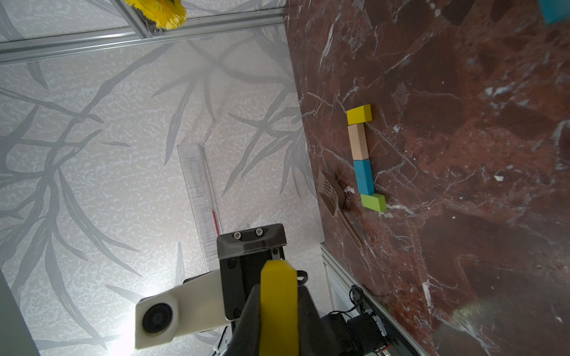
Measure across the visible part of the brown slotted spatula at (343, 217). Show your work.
Physical size ≈ 19.5 cm
Endpoints: (319, 171), (360, 248)
Size in pixels = √((360 − 319)² + (248 − 171)²) = 87 px
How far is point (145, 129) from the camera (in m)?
0.602
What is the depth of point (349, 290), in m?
0.579
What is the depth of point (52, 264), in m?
0.596
